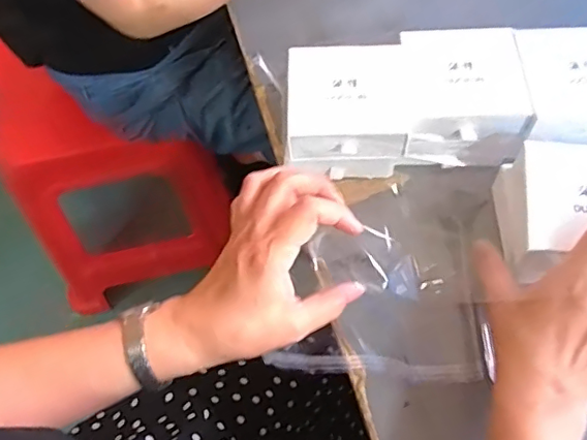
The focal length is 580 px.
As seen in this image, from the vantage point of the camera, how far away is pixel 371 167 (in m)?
0.494

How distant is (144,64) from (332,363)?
0.462 meters

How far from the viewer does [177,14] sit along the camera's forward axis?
0.529 metres

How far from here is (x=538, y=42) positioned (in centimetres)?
47.0

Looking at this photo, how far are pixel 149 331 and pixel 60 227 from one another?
0.638 m

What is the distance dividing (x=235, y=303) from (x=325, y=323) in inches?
2.37

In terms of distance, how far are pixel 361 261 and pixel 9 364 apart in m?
0.264

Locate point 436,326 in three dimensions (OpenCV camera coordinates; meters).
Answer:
(0.108, 0.080, 0.432)

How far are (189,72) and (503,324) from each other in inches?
20.42

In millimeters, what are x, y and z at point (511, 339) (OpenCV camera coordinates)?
(137, 75, 363)

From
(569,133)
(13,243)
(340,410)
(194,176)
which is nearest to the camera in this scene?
(569,133)

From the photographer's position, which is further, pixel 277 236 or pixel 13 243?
pixel 13 243

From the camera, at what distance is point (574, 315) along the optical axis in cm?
35.6

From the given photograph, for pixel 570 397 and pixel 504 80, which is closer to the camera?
pixel 570 397

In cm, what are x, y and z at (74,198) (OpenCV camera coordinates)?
(-49.4, -4.8, 130.2)

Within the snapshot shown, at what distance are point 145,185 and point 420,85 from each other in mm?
970

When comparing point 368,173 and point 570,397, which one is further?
point 368,173

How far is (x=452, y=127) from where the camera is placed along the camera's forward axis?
0.446m

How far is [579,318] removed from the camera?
35.5 centimetres

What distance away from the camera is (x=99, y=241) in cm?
134.9

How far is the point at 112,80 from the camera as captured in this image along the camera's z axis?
71.7cm

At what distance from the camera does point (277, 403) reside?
2.003 feet

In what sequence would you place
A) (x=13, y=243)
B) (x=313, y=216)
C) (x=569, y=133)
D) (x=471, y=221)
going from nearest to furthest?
1. (x=313, y=216)
2. (x=569, y=133)
3. (x=471, y=221)
4. (x=13, y=243)
